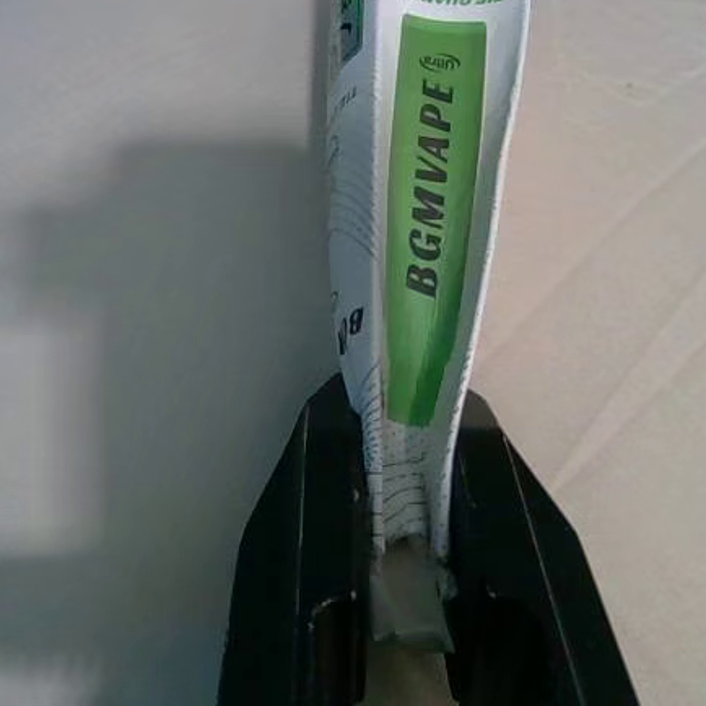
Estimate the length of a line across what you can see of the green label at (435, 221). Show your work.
Real size ≈ 1.3 cm
Endpoints: (389, 218), (470, 225)
Apparent size = √((470 - 389)² + (225 - 218)²) = 81 px
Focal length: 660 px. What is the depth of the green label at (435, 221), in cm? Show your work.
Distance from the camera = focal length × real size / apparent size = 660 × 1.3 / 81 = 10.6 cm
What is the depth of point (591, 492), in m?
0.100
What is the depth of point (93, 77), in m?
0.150
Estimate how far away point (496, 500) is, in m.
0.071
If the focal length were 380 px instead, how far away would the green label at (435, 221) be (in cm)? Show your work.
Distance from the camera = focal length × real size / apparent size = 380 × 1.3 / 81 = 6.1 cm
